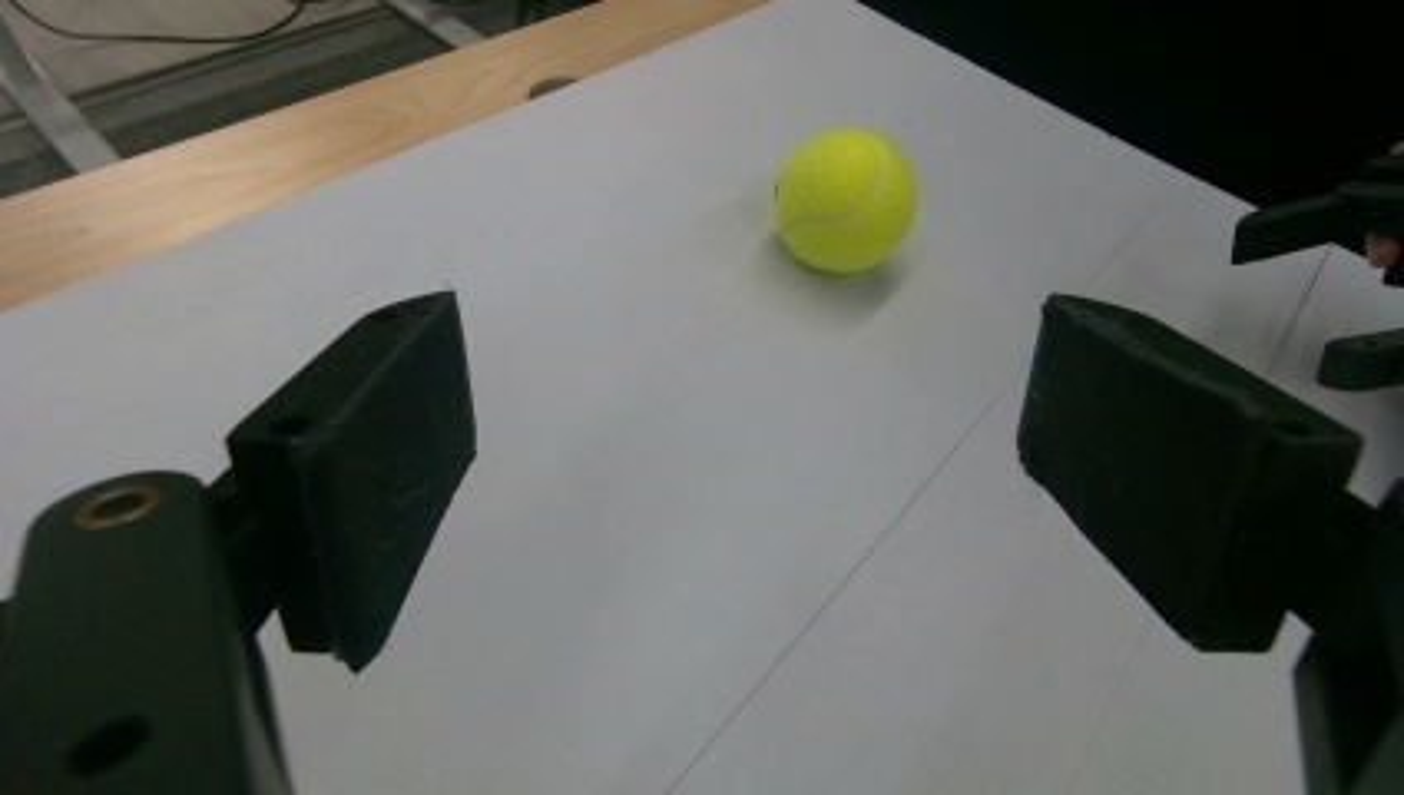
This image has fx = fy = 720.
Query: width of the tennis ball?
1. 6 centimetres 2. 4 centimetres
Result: 1
